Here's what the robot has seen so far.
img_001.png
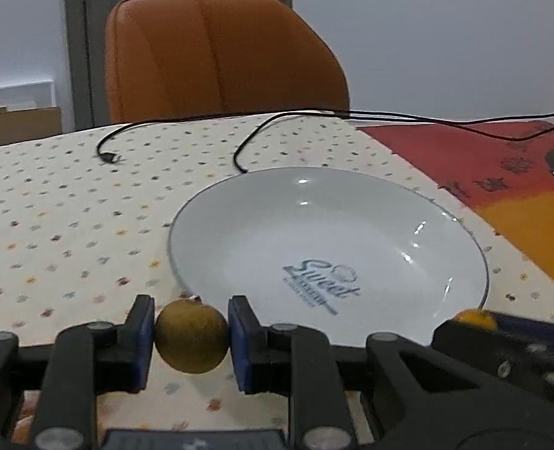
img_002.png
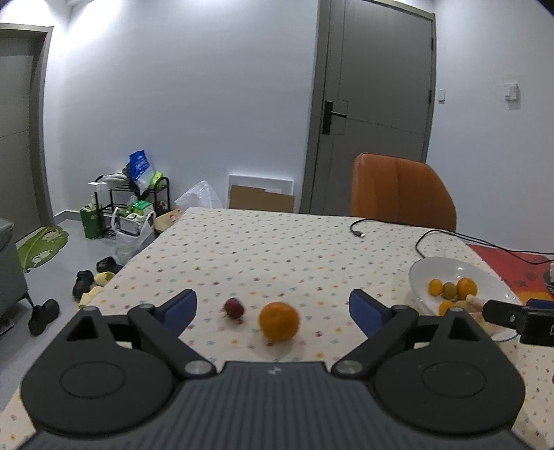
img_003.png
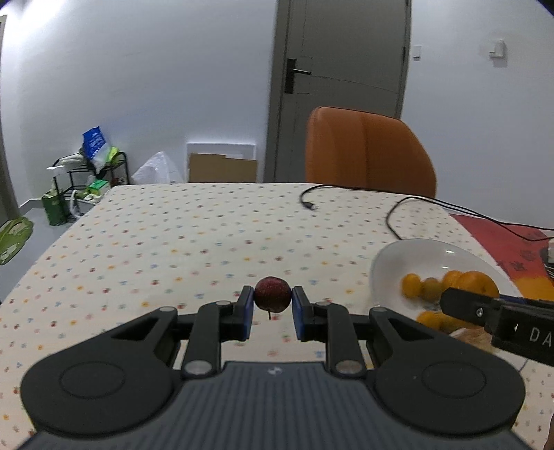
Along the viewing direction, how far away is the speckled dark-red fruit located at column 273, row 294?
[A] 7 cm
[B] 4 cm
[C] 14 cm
[C]
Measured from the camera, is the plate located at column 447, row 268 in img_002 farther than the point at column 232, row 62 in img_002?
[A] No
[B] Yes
[A]
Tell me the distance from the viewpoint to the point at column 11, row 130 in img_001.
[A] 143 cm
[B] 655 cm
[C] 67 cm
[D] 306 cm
[A]
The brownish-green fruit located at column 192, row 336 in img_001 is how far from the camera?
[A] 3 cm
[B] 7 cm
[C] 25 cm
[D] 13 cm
[D]
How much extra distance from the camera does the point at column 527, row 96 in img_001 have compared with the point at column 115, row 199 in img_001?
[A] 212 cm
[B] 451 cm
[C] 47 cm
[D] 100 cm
[C]
